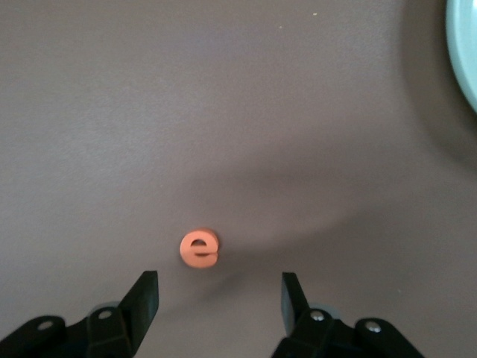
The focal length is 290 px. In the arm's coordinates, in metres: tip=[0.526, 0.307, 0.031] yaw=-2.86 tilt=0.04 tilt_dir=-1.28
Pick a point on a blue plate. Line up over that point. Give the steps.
Blue plate: pixel (460, 20)
Spot straight below the gripper: (224, 262)
Offset right in the picture ≈ 0.135 m
Offset up in the picture ≈ 0.147 m
Picture right, in the arm's axes = (cos(yaw), sin(yaw)) = (cos(-2.86), sin(-2.86)) = (-0.961, -0.278)
Picture up, in the arm's axes = (-sin(yaw), cos(yaw)) = (0.278, -0.961)
Move = offset right × picture right + offset up × picture up = 0.135 × (-0.961, -0.278) + 0.147 × (0.278, -0.961) = (-0.089, -0.179) m
New position = tip + move = (0.526, 0.307) + (-0.089, -0.179) = (0.437, 0.128) m
Distance to move = √((-0.089)² + (-0.179)²) = 0.200 m
Lined up to begin with (within 0.02 m)? 0.200 ≥ 0.02, so no
